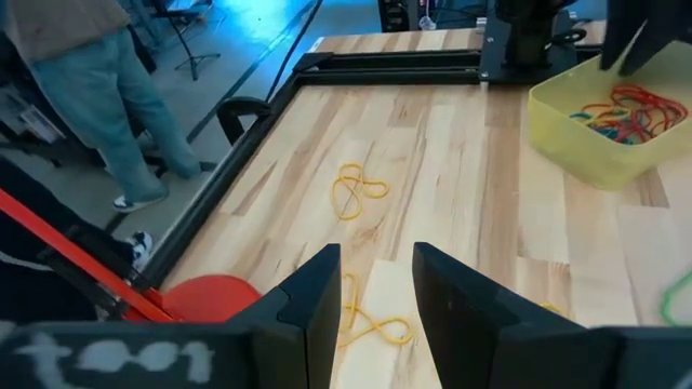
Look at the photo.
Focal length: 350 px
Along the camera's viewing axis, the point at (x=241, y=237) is 41.4 centimeters out.
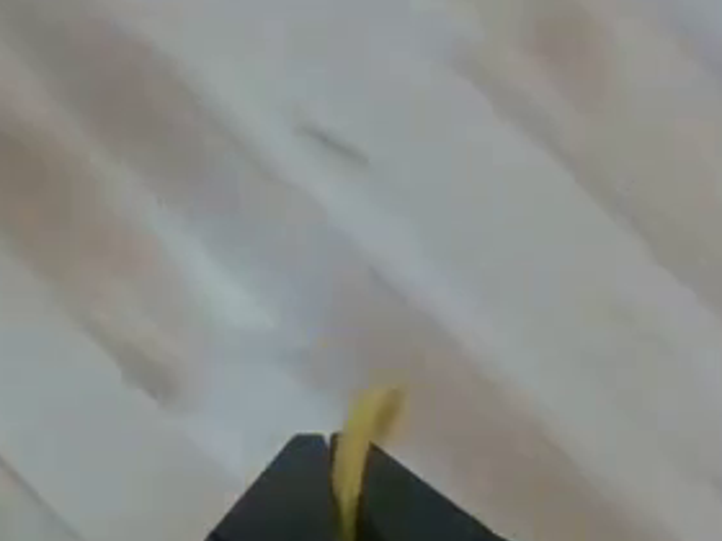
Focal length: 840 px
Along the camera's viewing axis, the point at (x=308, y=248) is 27.3 centimeters out.
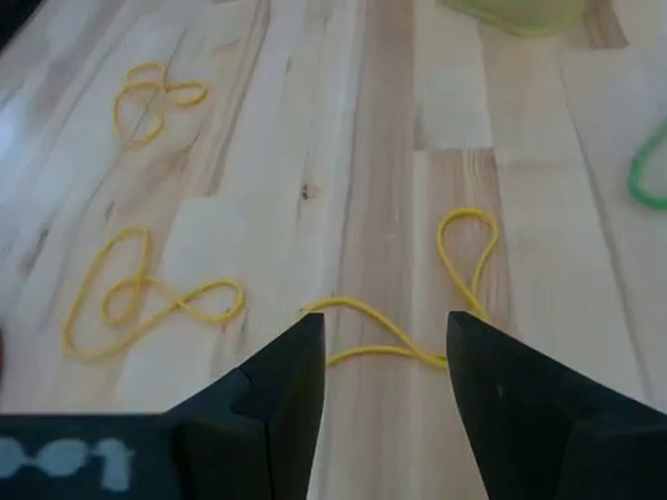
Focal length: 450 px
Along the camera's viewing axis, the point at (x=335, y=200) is 24.2 centimeters out.
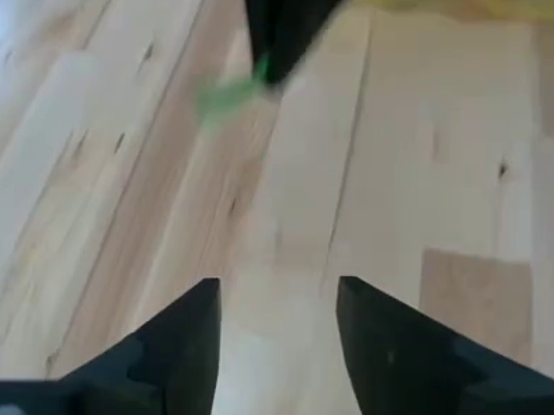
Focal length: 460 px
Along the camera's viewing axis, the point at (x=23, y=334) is 22.2 centimeters out.
